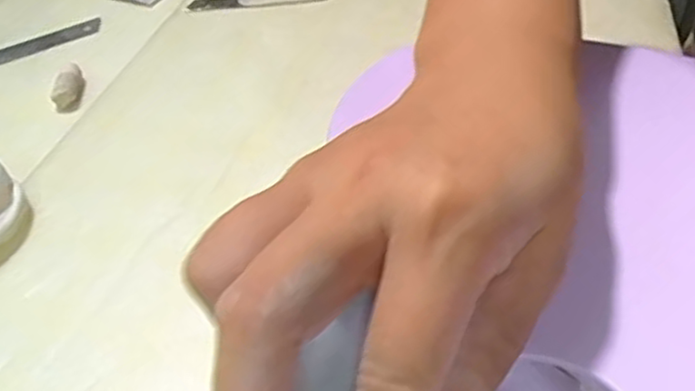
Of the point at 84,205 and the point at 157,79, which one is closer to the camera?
the point at 84,205

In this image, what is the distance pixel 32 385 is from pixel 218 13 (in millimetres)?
297

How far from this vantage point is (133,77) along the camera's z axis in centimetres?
42.7

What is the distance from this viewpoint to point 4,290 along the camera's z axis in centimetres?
30.1

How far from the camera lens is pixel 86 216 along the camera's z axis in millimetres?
335

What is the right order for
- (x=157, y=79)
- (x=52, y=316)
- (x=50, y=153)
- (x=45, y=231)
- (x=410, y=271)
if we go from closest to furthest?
(x=410, y=271)
(x=52, y=316)
(x=45, y=231)
(x=50, y=153)
(x=157, y=79)

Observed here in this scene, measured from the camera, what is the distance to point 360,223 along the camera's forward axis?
157 mm

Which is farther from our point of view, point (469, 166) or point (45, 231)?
point (45, 231)

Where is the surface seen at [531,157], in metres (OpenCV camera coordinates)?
(0.044, -0.009, 0.169)

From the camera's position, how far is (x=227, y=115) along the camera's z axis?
1.302ft

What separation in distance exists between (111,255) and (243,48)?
0.18 metres

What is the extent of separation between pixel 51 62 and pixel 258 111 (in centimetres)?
14.3

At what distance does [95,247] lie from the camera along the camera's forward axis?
0.32m

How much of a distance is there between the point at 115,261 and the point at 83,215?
0.114 ft

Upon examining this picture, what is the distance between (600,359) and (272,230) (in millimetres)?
95

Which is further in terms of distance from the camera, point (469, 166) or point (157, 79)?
point (157, 79)

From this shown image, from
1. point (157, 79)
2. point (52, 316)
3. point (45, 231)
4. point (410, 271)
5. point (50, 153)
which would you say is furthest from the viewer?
point (157, 79)

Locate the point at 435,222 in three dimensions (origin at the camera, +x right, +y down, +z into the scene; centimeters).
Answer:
(1.9, 0.6, 15.3)

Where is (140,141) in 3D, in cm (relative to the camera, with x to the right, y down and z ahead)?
(-11.1, -2.9, 38.0)

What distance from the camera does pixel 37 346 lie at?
28.0 cm

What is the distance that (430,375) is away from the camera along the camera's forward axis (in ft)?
0.51

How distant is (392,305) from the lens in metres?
0.16

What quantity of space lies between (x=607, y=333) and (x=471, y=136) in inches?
2.75
